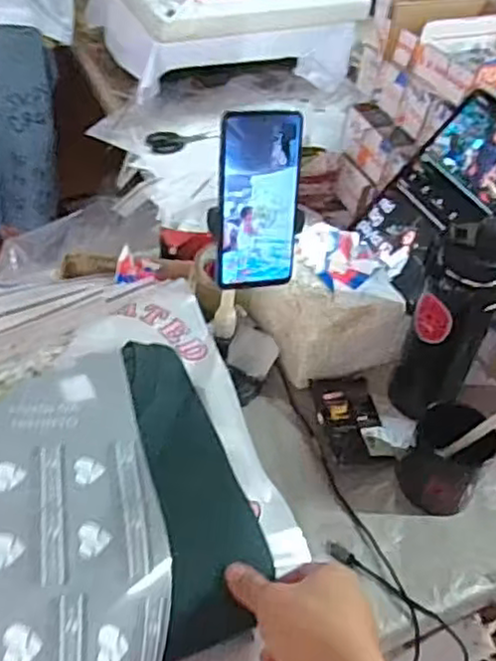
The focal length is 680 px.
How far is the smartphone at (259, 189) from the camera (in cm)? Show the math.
Edge pixels: (262, 110), (255, 287)
Actual size parallel to the image plane ≈ 16.2 cm
Size in the image = √((262 − 255)² + (287 − 110)²) = 177 px
Depth = focal length × actual size / size in the image = 680 × 16.2 / 177 = 62.2 cm
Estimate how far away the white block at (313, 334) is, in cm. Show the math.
Edge pixels: (274, 340), (403, 300)
Actual size parallel to the image plane ≈ 17.0 cm
Size in the image = √((403 − 274)² + (340 − 300)²) = 135 px
Depth = focal length × actual size / size in the image = 680 × 17.0 / 135 = 85.6 cm
